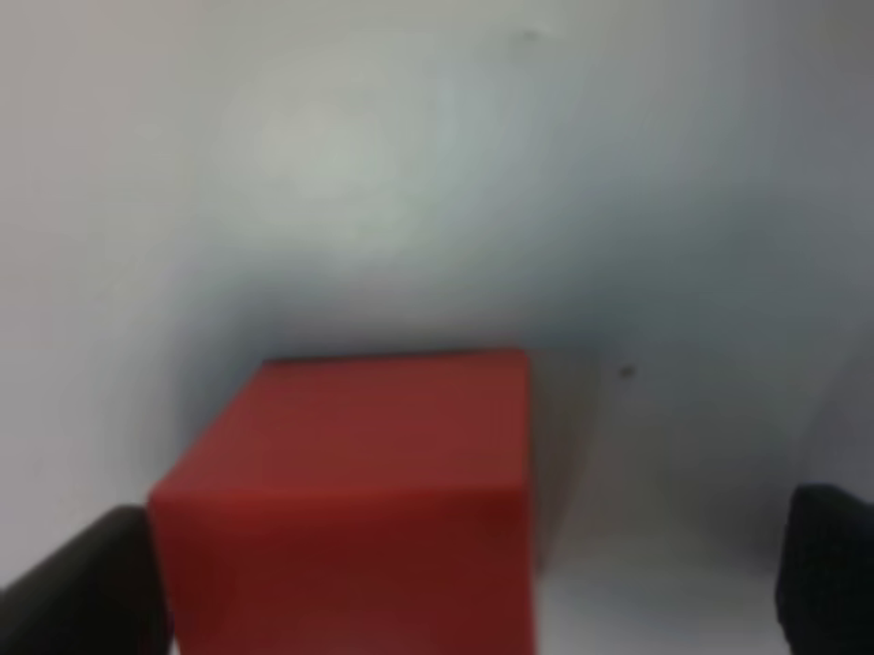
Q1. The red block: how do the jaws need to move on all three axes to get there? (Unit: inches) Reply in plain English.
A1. You'd move 0.4 inches to the left, 1.1 inches up and 1.2 inches back.

